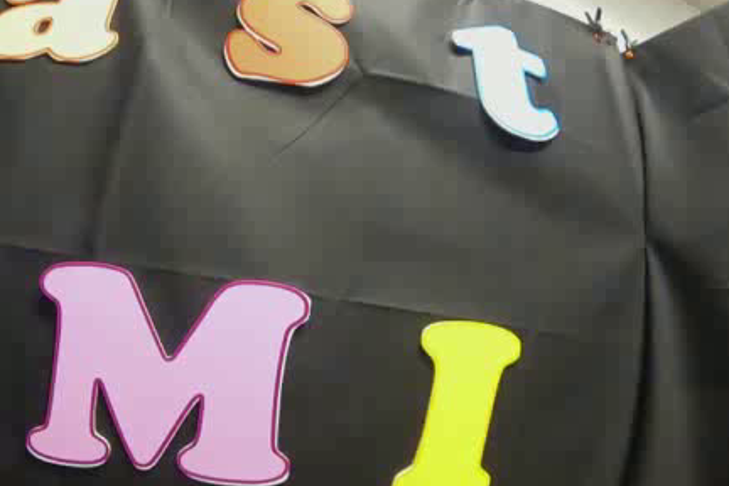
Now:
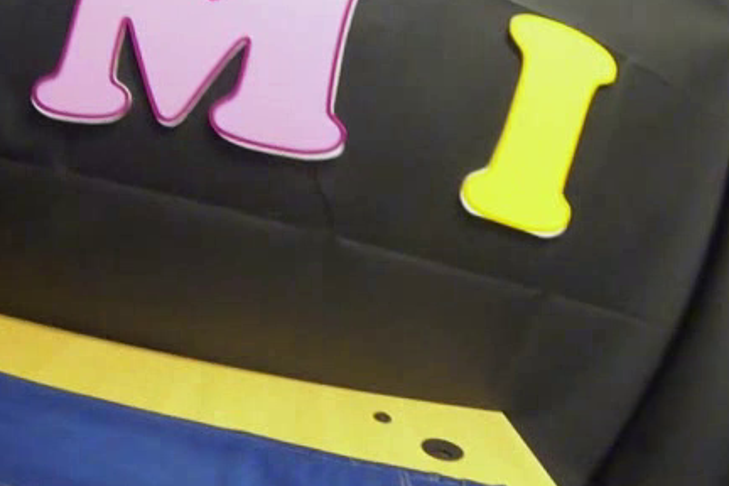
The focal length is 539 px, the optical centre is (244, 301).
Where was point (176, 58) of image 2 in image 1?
[144, 414]
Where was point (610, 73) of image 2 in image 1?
[514, 351]
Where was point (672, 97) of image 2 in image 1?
[575, 349]
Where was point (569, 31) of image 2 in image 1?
[475, 325]
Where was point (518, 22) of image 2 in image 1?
[429, 333]
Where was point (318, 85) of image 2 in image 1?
[263, 426]
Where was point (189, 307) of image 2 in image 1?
out of view
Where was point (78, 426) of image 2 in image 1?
out of view
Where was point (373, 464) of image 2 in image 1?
out of view
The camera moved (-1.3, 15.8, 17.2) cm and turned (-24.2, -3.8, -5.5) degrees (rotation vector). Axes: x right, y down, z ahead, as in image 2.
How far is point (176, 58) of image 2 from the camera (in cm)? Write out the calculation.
In image 1: (144, 414)
Lens distortion: too large to triangulate
Depth ≈ 54.4 cm
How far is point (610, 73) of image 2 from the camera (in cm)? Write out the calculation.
In image 1: (514, 351)
Lens distortion: too large to triangulate
Depth ≈ 53.8 cm
